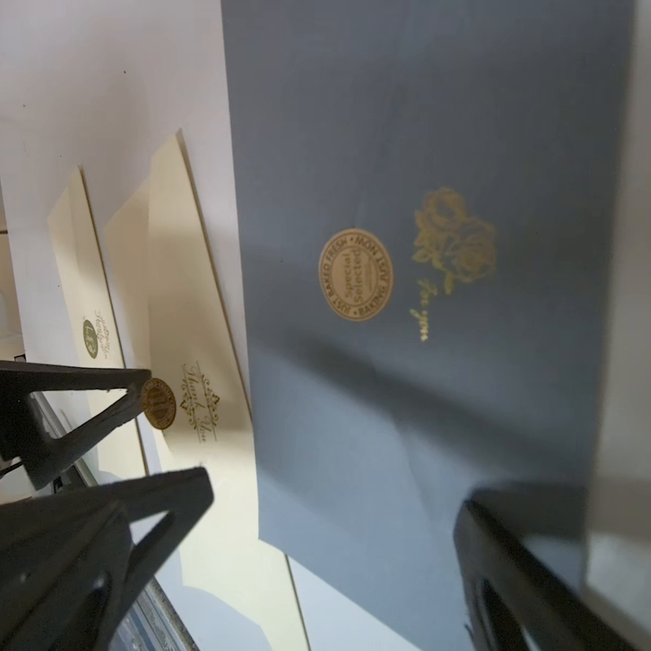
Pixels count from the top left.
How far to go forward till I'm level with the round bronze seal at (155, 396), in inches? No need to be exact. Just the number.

5

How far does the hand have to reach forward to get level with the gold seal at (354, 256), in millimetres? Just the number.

42

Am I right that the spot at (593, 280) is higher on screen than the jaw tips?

yes

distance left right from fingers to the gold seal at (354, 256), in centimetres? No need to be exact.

right: 2

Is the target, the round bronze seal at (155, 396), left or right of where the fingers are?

left

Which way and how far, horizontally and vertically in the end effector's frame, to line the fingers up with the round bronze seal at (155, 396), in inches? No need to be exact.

left: 3, then down: 2

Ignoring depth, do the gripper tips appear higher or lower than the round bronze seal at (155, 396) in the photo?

lower

